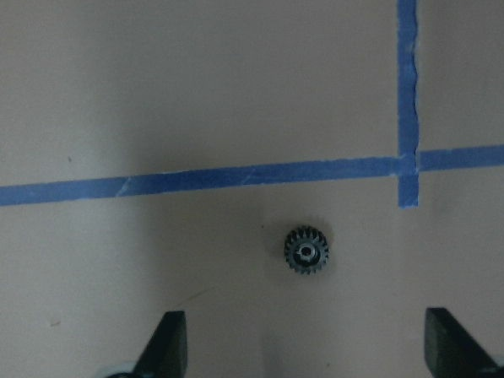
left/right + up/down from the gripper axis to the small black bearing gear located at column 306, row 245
right: 0.4 cm, up: 2.1 cm

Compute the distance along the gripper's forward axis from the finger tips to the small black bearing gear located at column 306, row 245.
approx. 3.3 cm

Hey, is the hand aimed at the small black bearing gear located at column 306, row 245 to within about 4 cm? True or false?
true

